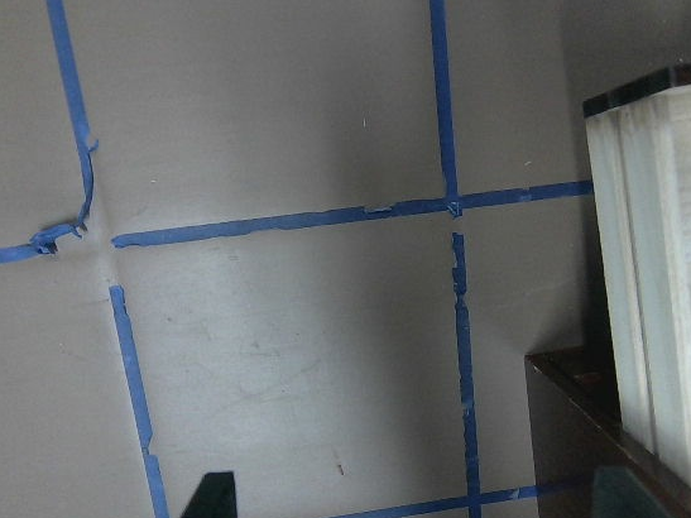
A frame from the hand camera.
Does pointing the jaws straight at the drawer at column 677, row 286 require an upward or a downward shift in the gripper camera image?
Up.
Is the gripper currently to the right of the drawer, so that it must move left?
No.
Project the fingertip-to-drawer vector onto the approach axis: how long is it?
11.5 centimeters.
